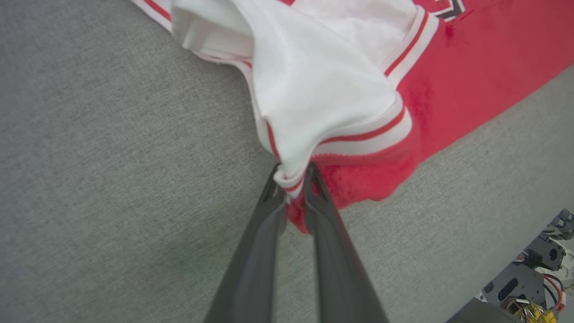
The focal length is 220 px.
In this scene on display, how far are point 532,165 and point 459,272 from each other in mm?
106

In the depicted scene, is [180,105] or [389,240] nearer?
[180,105]

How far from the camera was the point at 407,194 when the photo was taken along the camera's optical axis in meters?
0.143

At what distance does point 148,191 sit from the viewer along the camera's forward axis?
116 millimetres

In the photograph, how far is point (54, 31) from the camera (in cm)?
11.1

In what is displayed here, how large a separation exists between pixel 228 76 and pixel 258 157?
0.160 feet

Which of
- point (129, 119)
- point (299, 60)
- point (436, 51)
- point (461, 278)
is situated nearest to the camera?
point (299, 60)

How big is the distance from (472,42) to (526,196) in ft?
0.433

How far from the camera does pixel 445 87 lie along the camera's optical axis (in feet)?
0.461

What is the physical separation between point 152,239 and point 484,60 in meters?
0.240

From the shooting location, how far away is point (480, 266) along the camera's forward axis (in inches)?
6.41

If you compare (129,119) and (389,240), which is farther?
(389,240)

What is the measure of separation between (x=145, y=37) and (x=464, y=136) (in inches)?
8.33

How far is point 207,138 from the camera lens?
121 millimetres

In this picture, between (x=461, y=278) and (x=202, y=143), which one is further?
(x=461, y=278)

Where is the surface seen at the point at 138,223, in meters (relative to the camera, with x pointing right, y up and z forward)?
(-0.079, -0.038, 0.115)

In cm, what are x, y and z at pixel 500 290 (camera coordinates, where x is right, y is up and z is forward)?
(42.5, -27.5, 40.8)

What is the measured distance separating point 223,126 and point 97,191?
74 millimetres

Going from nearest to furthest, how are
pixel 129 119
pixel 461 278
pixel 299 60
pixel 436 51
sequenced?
pixel 299 60 < pixel 129 119 < pixel 436 51 < pixel 461 278

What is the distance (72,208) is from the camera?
0.110 m

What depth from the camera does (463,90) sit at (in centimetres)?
14.4

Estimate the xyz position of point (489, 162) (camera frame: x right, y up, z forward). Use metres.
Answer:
(0.149, -0.007, 0.157)

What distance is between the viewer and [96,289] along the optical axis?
0.366 ft
